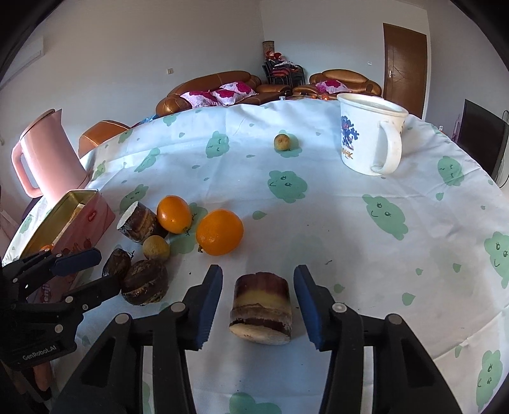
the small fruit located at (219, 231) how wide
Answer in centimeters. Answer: ~3.7 cm
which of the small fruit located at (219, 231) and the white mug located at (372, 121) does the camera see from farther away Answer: The white mug
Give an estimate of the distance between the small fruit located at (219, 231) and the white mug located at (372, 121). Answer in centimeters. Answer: ~20.1 cm
